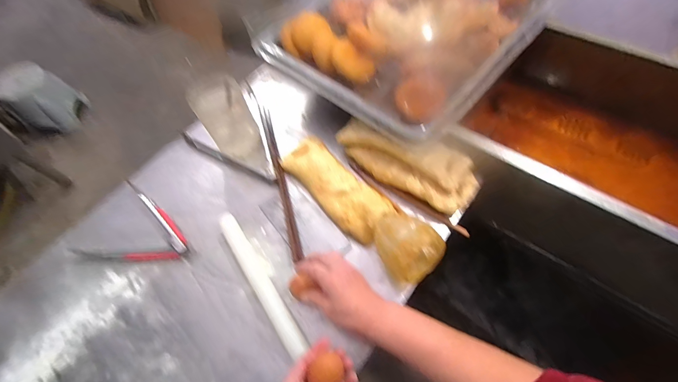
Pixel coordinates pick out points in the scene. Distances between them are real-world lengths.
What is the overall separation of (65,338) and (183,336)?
0.20m

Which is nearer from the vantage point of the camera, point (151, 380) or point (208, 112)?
point (151, 380)

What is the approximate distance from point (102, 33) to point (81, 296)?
2169 mm

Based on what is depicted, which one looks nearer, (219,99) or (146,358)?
(146,358)

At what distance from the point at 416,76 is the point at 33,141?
2.17 metres

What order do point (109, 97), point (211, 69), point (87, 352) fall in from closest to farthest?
point (87, 352) → point (109, 97) → point (211, 69)

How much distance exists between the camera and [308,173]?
609 millimetres

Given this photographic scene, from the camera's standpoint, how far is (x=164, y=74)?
6.569 feet

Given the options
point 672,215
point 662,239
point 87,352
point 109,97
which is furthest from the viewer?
point 109,97

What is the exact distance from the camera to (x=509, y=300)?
3.400ft

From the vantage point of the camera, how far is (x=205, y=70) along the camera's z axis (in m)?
2.08

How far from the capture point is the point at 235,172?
0.66m

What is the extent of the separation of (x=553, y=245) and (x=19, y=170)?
7.129ft

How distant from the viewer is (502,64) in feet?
1.98

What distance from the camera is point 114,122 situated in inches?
70.30

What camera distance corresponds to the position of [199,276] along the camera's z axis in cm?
57.1

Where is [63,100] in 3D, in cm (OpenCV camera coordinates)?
(-151.2, -49.5, 176.5)

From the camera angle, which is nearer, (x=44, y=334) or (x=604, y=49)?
(x=44, y=334)

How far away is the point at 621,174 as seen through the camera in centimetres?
67.5

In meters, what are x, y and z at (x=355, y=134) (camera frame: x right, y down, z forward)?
(0.032, -0.107, 0.616)

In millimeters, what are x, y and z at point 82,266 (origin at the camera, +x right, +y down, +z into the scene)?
(-472, 139, 593)

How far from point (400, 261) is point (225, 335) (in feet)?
1.00

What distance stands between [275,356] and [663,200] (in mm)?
787
